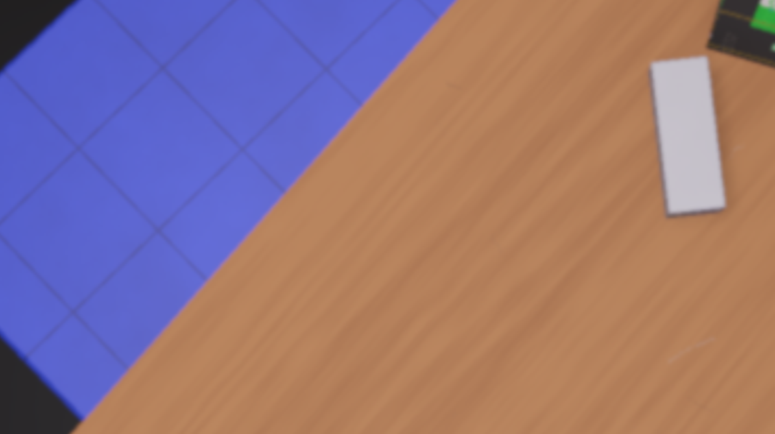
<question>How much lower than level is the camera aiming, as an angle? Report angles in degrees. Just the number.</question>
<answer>82</answer>
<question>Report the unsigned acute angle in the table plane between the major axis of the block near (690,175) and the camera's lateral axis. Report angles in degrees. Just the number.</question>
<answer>84</answer>
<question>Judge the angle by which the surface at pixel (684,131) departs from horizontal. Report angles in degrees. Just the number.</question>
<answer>0</answer>
